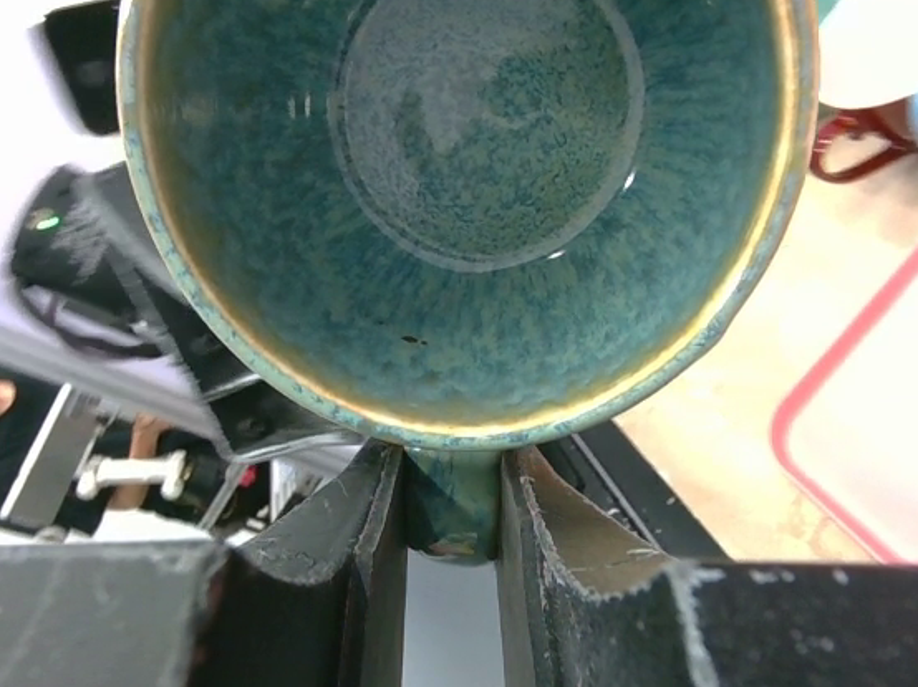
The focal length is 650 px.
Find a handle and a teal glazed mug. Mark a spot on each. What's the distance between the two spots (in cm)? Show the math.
Handle: at (850, 123), depth ≈ 38.0 cm
Teal glazed mug: at (468, 192), depth ≈ 13.7 cm
Gap across the image ≈ 25.1 cm
Depth gap = 38.0 − 13.7 = 24.3 cm
Total distance = √(gap across the image² + depth gap²) = √(25.1² + 24.3²) = 34.9 cm
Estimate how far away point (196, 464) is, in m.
1.565
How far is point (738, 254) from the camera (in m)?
0.102
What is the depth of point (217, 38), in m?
0.105
